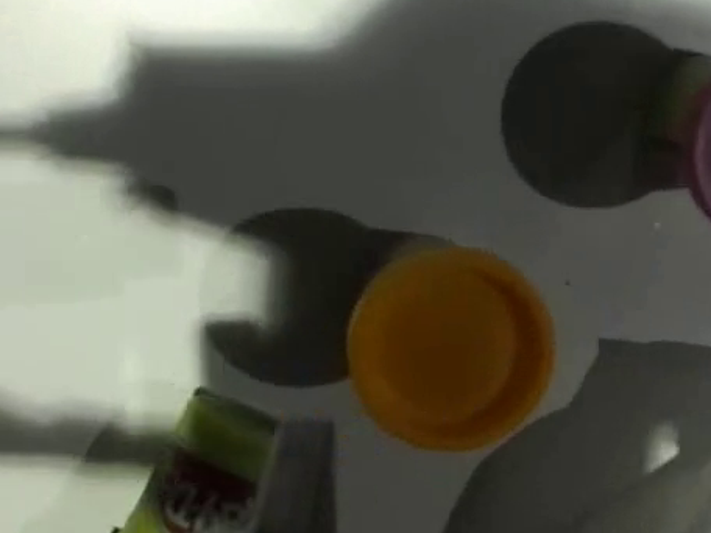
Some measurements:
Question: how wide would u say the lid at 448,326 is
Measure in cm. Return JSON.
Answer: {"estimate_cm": 5.0}

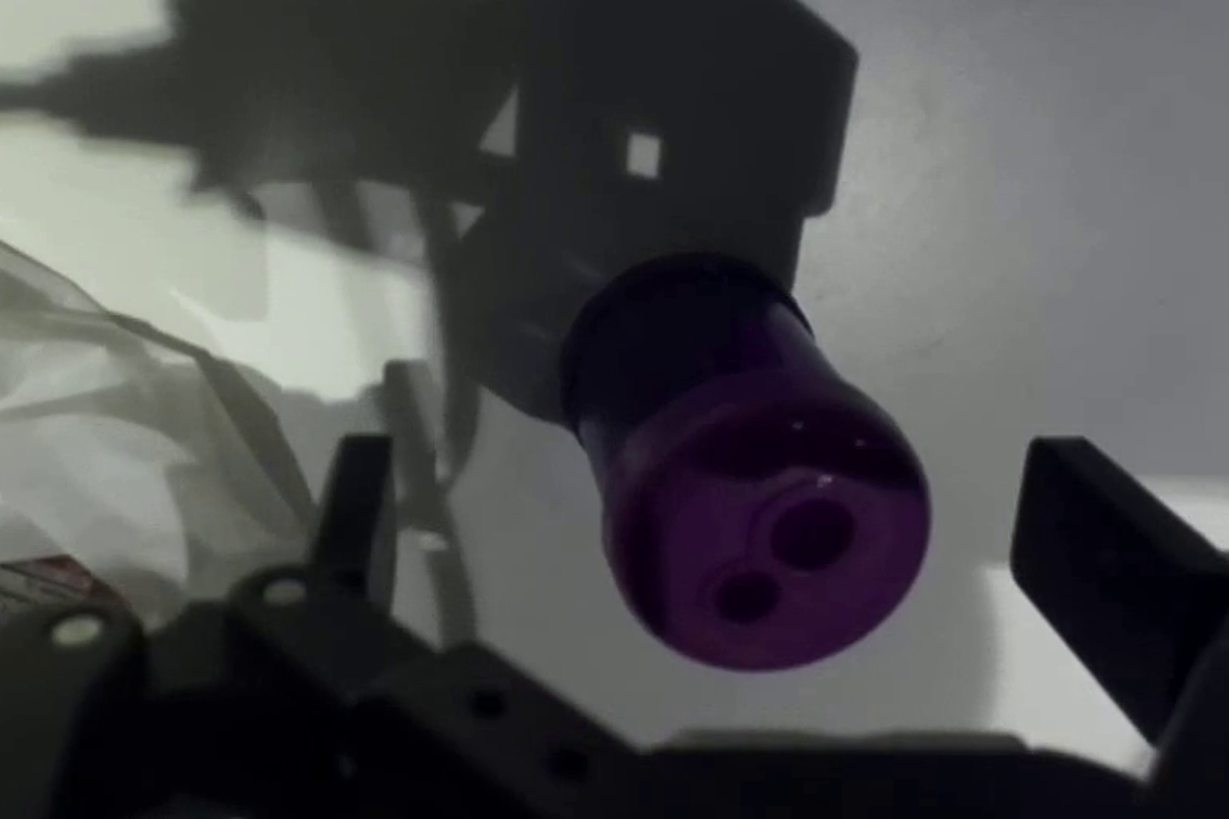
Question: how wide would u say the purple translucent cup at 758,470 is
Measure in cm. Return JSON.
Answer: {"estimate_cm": 4.1}

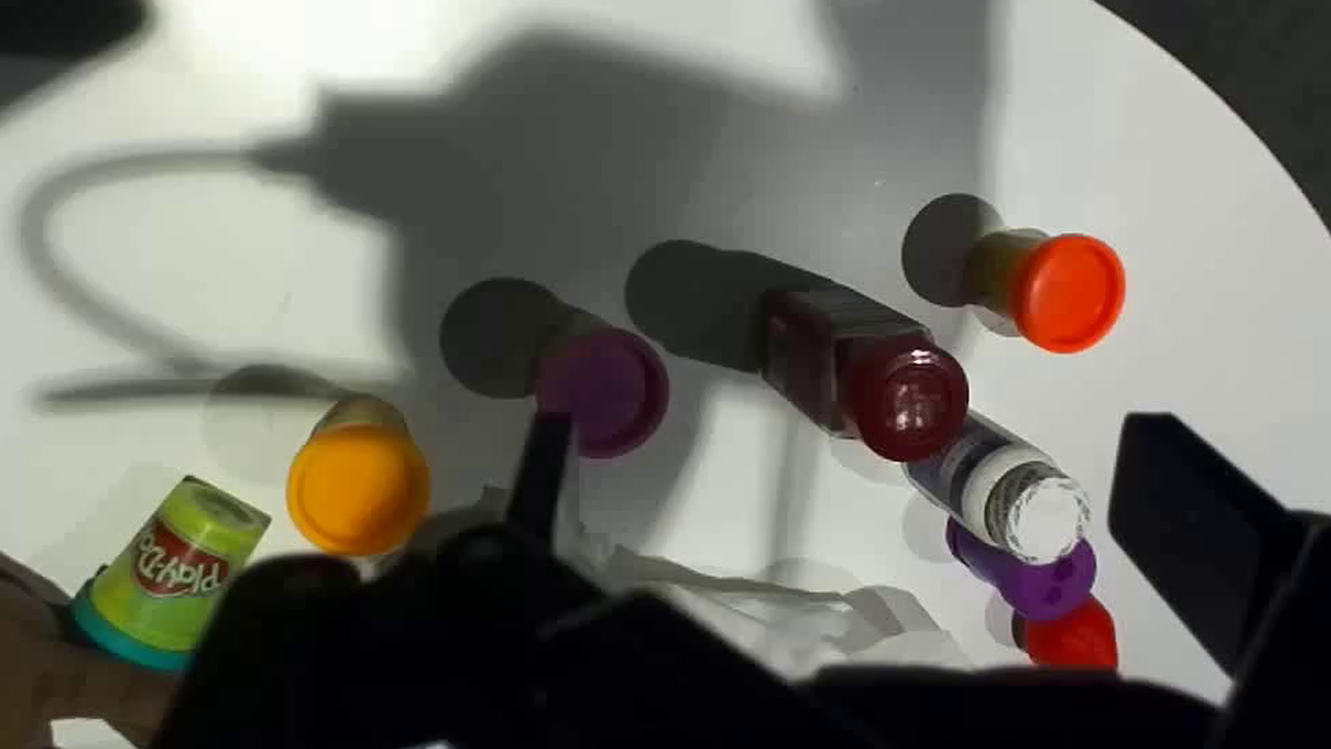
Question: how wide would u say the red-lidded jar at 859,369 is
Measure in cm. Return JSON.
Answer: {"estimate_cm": 5.6}

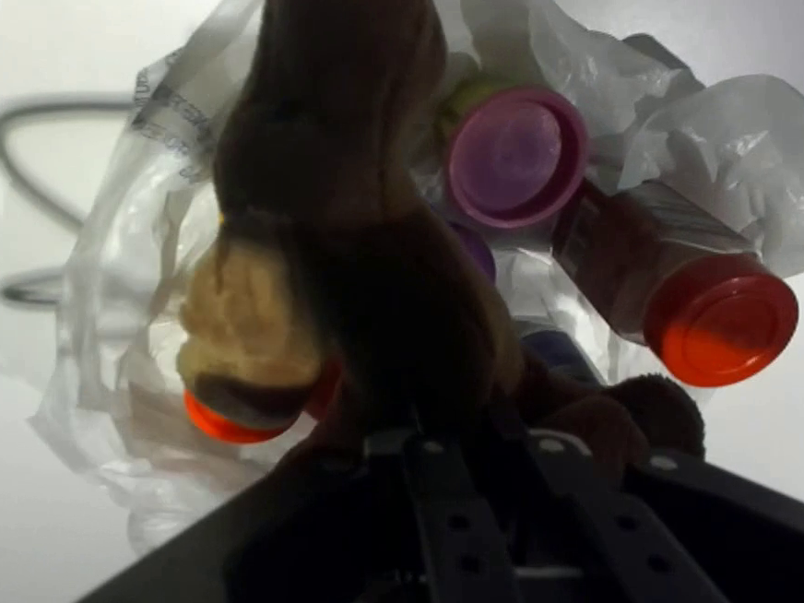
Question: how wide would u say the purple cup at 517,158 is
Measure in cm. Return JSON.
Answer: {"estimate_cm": 5.0}

